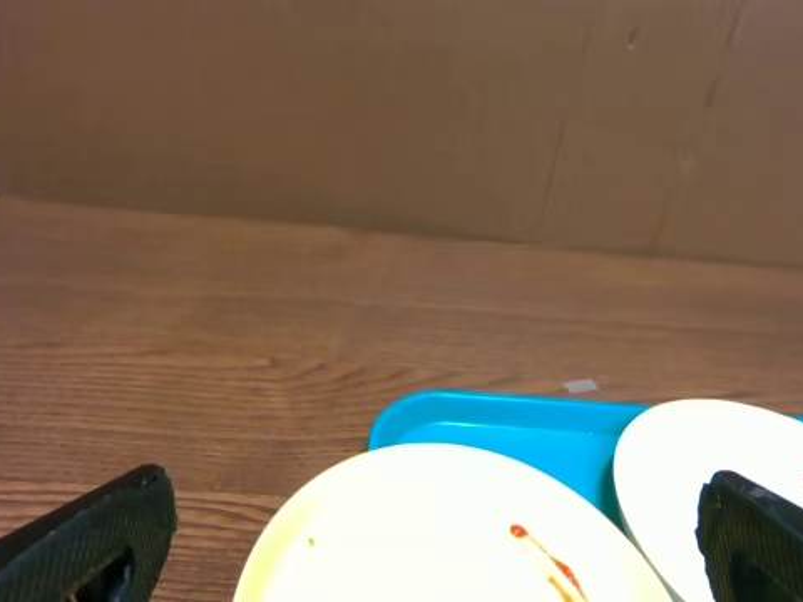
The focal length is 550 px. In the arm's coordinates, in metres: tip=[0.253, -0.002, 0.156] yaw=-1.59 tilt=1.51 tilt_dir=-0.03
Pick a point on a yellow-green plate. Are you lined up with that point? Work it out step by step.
Yellow-green plate: pixel (435, 527)
Going straight down, the gripper lands: below the image
Offset right in the image ~ 0.020 m
Offset up in the image ~ 0.116 m
Image right, in the arm's axes = (cos(yaw), sin(yaw)) = (cos(-1.59), sin(-1.59)) = (-0.019, -1.000)
Image up, in the arm's axes = (-sin(yaw), cos(yaw)) = (1.000, -0.019)
Move = offset right * image right + offset up * image up = 0.020 * (-0.019, -1.000) + 0.116 * (1.000, -0.019) = (0.116, -0.022) m
Target = tip + move = (0.253, -0.002) + (0.116, -0.022) = (0.369, -0.024) m
Length of the move = sqrt(0.116**2 + (-0.022)**2) = 0.118 m
Lined up (within 0.02 m)? 0.118 >= 0.02, so no
